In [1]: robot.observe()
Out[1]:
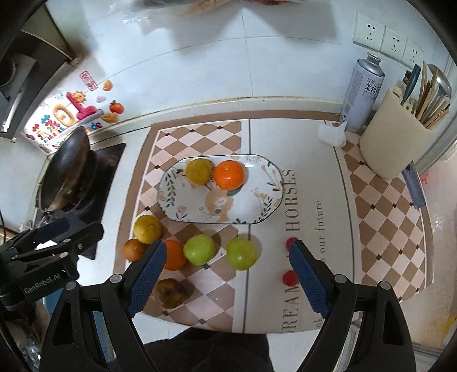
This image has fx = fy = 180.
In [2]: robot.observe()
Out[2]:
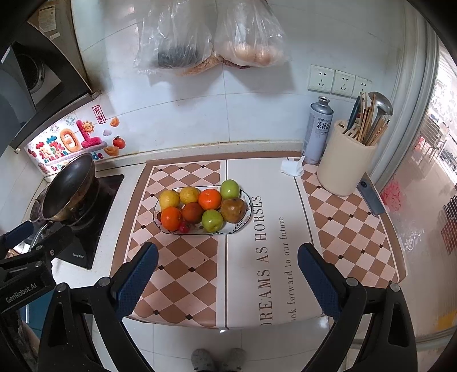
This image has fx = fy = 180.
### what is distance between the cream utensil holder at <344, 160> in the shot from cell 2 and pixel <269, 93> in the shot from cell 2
11.8 inches

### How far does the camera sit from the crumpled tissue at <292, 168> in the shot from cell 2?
22.4 inches

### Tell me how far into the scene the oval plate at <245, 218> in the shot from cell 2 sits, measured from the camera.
17.9 inches

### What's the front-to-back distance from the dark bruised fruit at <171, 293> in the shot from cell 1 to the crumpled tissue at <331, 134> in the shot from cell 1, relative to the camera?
4.9 inches

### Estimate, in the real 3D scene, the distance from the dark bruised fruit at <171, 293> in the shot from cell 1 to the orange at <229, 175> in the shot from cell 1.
9.9 inches

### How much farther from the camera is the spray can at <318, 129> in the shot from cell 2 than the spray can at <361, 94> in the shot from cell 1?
7.6 inches

